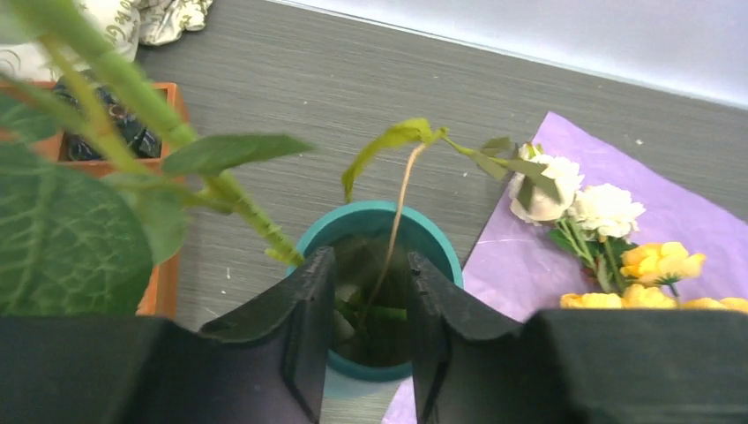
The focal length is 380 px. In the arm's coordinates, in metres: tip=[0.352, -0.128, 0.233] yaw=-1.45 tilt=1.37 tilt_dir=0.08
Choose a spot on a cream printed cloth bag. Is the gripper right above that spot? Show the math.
Cream printed cloth bag: at (136, 22)
Spot straight below the gripper: (326, 347)
Offset right in the image ≈ -0.217 m
Offset up in the image ≈ 0.299 m
Image right, in the arm's axes = (cos(yaw), sin(yaw)) = (cos(-1.45), sin(-1.45)) = (0.121, -0.993)
Image up, in the arm's axes = (-sin(yaw), cos(yaw)) = (0.993, 0.121)
Move = offset right × image right + offset up × image up = -0.217 × (0.121, -0.993) + 0.299 × (0.993, 0.121) = (0.271, 0.252) m
Goal = tip + move = (0.352, -0.128) + (0.271, 0.252) = (0.623, 0.124) m
Distance to move = √(0.271² + 0.252²) = 0.370 m
Lined up (within 0.02 m)? 0.370 ≥ 0.02, so no
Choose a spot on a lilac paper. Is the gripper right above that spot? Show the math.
Lilac paper: at (520, 273)
Spot straight below the gripper: (326, 347)
Offset right in the image ≈ 0.194 m
Offset up in the image ≈ 0.076 m
Image right, in the arm's axes = (cos(yaw), sin(yaw)) = (cos(-1.45), sin(-1.45)) = (0.121, -0.993)
Image up, in the arm's axes = (-sin(yaw), cos(yaw)) = (0.993, 0.121)
Move = offset right × image right + offset up × image up = 0.194 × (0.121, -0.993) + 0.076 × (0.993, 0.121) = (0.099, -0.183) m
Goal = tip + move = (0.352, -0.128) + (0.099, -0.183) = (0.451, -0.311) m
Distance to move = √(0.099² + (-0.183)²) = 0.208 m
Lined up (within 0.02 m)? 0.208 ≥ 0.02, so no
